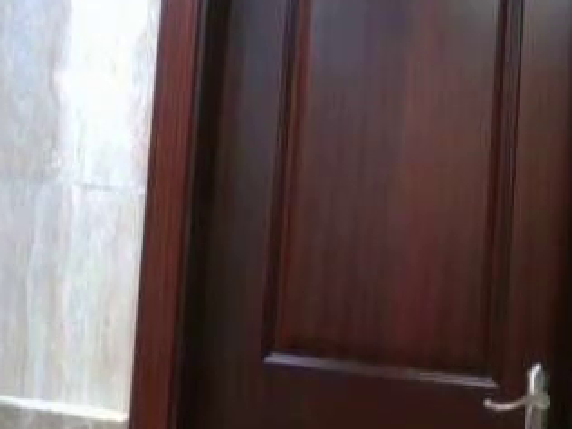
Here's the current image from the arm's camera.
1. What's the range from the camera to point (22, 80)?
I'd estimate 45.0 in.
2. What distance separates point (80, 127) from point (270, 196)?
Looks like 13.2 in.
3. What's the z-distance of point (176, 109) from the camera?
I'd estimate 41.8 in.
